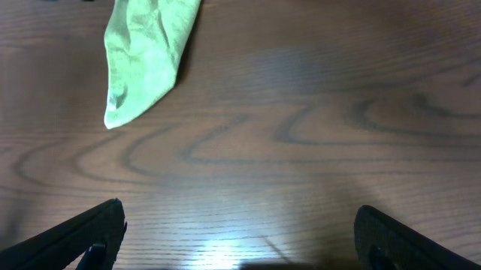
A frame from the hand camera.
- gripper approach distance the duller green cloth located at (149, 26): 11.6 in
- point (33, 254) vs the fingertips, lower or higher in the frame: lower
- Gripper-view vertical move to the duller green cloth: up
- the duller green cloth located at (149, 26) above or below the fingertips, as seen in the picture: above
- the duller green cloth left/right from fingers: 5.0 in to the left
